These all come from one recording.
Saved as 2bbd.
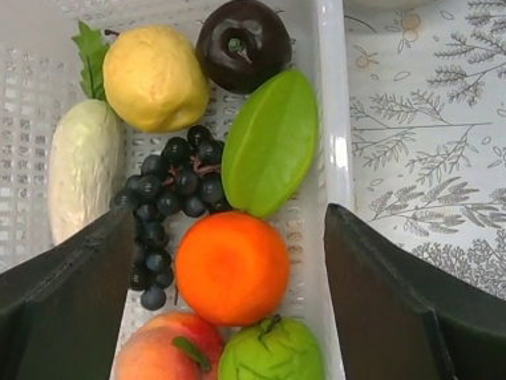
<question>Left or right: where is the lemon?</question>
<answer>left</answer>
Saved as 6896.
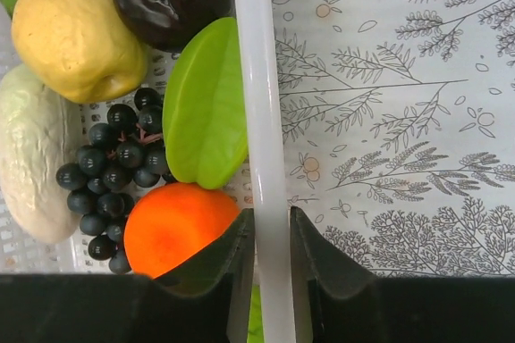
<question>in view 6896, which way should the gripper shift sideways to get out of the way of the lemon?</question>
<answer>right</answer>
